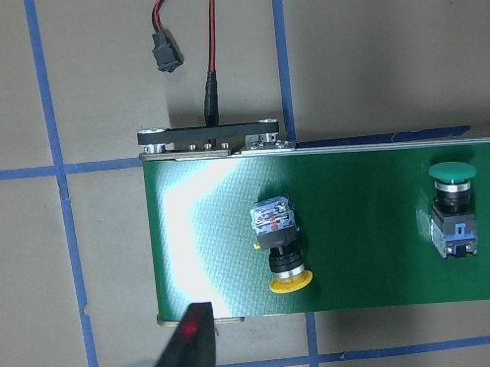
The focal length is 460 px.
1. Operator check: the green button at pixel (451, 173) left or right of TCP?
right
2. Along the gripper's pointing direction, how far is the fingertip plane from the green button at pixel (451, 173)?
23.6 centimeters
